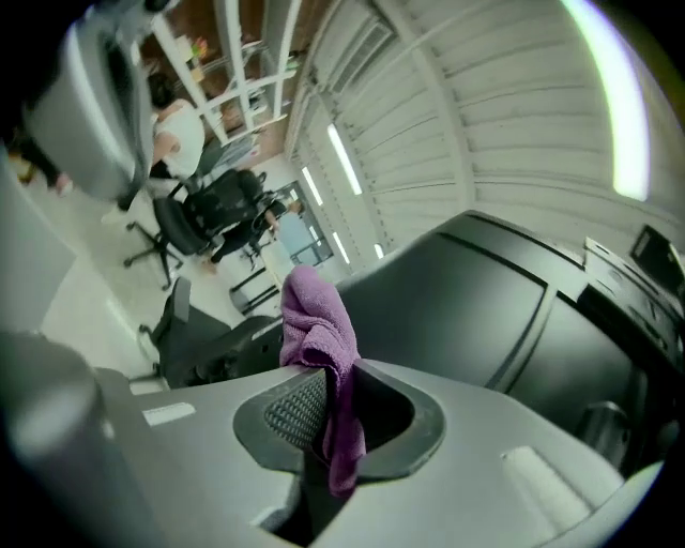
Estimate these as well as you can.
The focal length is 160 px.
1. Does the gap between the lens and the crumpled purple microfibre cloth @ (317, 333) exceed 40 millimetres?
Yes.
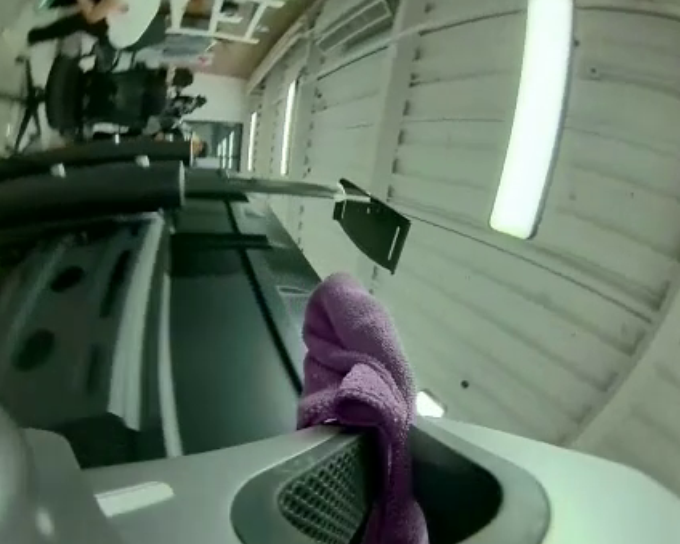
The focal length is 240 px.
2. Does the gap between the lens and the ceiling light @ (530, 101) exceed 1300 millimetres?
No.
